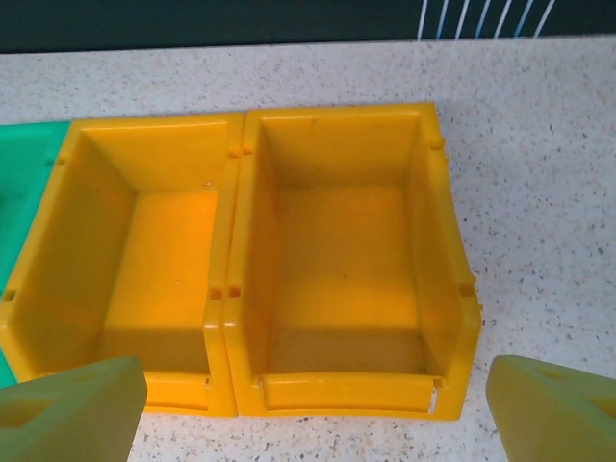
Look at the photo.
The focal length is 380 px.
Of pixel <316, 115> and pixel <342, 174>, the camera is farther from pixel <342, 174>.
The estimated depth of pixel <192, 134> from the camera is 0.251 m.
The range from the camera to pixel <187, 197> is 0.306 m.
From the camera's viewpoint, the farther of pixel <591, 55> and pixel <120, 50> is pixel <120, 50>.
